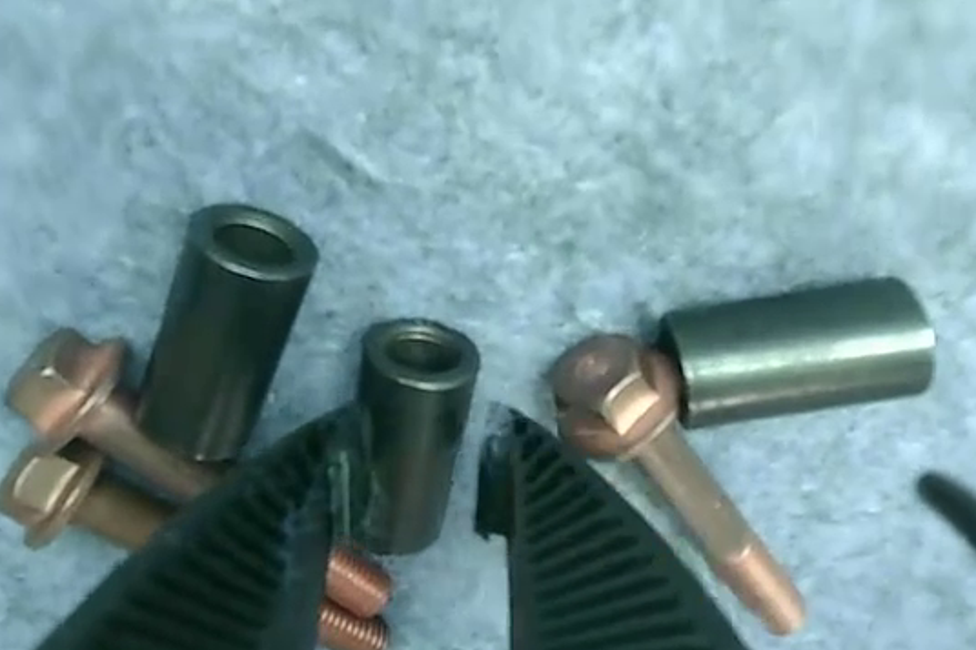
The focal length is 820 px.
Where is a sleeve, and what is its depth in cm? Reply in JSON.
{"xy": [421, 375], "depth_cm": 11.4}
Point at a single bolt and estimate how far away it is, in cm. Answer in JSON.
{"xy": [685, 485], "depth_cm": 13.2}
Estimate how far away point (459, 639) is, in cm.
16.5
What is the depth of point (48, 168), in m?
0.115
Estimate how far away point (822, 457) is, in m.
0.141
